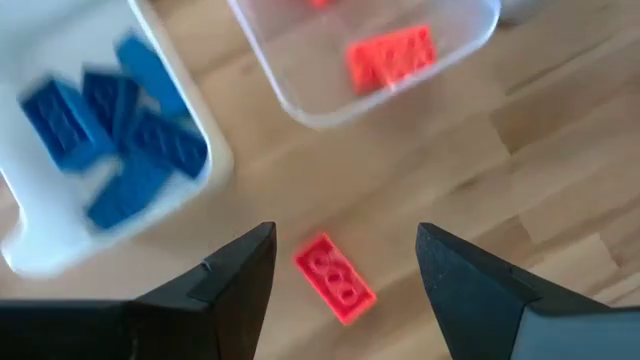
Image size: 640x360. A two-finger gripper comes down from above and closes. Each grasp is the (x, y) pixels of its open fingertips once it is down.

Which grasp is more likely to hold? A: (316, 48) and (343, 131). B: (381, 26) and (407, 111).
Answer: B

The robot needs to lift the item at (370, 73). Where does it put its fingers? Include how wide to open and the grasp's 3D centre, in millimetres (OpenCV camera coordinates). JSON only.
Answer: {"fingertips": [[380, 32], [400, 110]], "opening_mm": 65, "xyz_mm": [55, -90, 259]}

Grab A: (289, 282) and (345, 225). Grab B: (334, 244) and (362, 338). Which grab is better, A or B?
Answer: A

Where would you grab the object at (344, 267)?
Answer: [[307, 294], [360, 252]]

